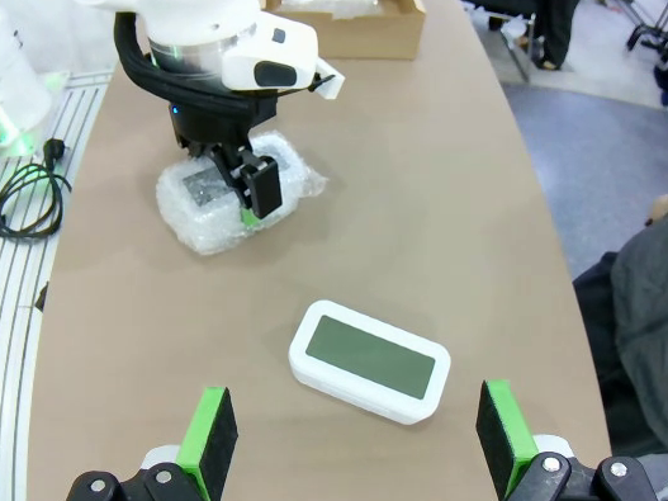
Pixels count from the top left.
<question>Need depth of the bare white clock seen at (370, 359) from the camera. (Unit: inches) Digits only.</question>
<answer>15.3</answer>
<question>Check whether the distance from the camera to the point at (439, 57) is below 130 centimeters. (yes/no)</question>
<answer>Yes</answer>
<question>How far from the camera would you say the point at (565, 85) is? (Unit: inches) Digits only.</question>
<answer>85.7</answer>
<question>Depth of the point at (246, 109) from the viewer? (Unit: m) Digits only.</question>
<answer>0.339</answer>
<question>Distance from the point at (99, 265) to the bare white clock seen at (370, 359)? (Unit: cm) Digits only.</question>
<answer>31.1</answer>
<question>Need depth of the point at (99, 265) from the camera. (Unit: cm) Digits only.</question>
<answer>46.5</answer>
